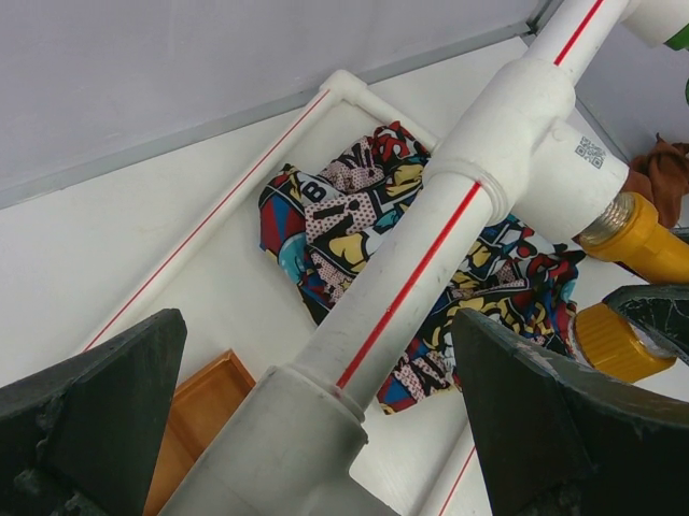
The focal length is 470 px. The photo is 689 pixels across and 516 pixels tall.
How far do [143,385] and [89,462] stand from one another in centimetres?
2.7

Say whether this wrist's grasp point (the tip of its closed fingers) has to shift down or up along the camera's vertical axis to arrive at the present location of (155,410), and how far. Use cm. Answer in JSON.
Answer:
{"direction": "down", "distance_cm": 2.1}

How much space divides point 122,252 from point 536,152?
1.532ft

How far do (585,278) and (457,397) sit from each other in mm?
246

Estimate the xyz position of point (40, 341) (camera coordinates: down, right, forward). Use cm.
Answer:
(8.5, -31.0, 45.7)

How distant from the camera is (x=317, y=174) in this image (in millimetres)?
575

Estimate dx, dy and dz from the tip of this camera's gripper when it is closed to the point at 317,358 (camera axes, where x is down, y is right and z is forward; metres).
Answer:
(0.009, 0.001, -0.021)

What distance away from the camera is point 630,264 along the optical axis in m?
0.177

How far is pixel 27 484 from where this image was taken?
6.7 centimetres

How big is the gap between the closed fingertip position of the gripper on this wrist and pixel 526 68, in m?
0.118

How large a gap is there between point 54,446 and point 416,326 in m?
0.098

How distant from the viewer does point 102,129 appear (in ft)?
1.709

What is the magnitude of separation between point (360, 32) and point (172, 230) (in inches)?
13.72

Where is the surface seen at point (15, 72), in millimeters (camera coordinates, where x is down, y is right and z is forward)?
(-169, -300, 408)

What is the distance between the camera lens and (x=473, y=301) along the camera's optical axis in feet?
1.687

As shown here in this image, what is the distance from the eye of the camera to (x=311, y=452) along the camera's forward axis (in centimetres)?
11.1

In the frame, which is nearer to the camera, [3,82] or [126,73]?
[3,82]

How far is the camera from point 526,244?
528 mm

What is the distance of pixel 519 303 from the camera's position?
51.9cm

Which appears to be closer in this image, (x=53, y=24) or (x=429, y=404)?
(x=53, y=24)

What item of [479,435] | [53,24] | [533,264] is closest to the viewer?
[479,435]

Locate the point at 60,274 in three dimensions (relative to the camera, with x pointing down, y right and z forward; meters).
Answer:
(0.018, -0.305, 0.485)

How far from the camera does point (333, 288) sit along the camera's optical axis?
50.3 cm

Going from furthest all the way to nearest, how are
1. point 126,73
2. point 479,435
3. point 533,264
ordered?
point 533,264 → point 126,73 → point 479,435

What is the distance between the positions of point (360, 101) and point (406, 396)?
1.265 feet

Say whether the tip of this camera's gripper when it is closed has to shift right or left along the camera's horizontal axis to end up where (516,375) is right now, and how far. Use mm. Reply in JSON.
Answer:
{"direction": "right", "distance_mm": 46}
